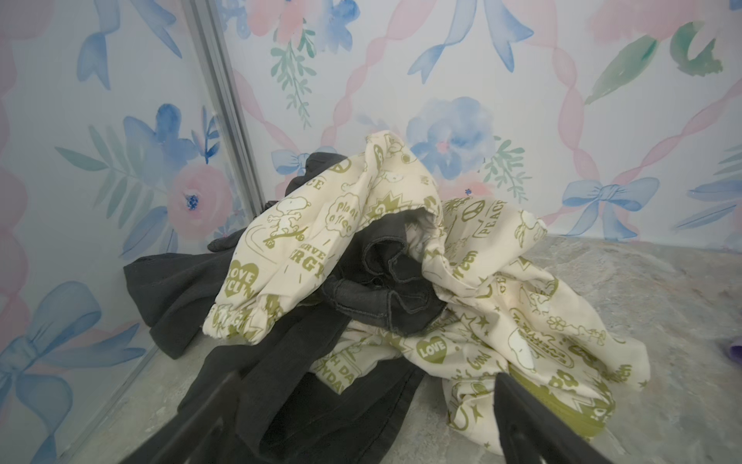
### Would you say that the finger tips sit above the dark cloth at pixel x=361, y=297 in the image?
no

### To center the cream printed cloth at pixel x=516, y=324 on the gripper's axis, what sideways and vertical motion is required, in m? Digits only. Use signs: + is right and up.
[+0.15, -0.10]

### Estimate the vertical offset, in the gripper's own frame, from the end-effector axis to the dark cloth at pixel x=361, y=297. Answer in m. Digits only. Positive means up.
-0.05

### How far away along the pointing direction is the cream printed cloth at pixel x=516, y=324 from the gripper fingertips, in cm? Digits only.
13

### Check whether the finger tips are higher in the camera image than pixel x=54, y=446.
yes

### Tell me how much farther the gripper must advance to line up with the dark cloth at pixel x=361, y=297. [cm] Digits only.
11

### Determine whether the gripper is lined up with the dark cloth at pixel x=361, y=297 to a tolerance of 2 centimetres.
no

